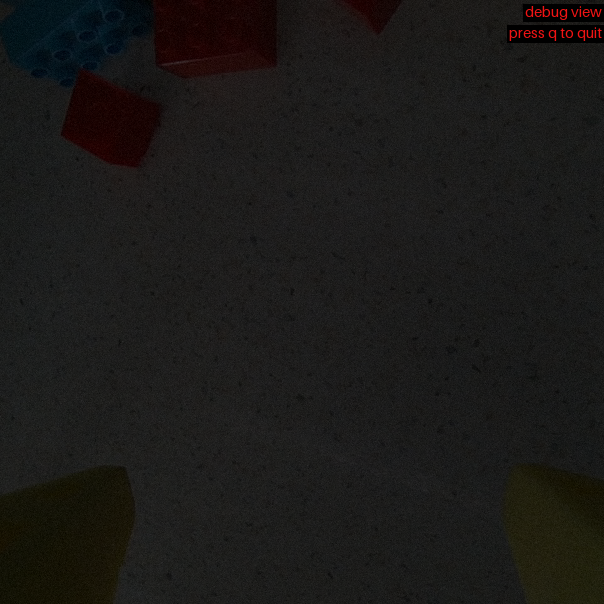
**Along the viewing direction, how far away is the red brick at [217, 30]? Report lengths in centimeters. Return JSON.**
{"estimate_cm": 19.3}

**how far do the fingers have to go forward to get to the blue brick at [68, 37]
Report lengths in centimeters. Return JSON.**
{"estimate_cm": 17.7}

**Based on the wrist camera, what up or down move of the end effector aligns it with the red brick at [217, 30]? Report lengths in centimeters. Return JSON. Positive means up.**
{"up_cm": 8.5}

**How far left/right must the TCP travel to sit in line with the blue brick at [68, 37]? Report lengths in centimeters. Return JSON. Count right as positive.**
{"right_cm": -10.8}

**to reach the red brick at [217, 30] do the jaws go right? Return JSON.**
{"estimate": false}

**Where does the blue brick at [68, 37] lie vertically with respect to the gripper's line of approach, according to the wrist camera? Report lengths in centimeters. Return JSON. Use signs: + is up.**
{"up_cm": 8.4}

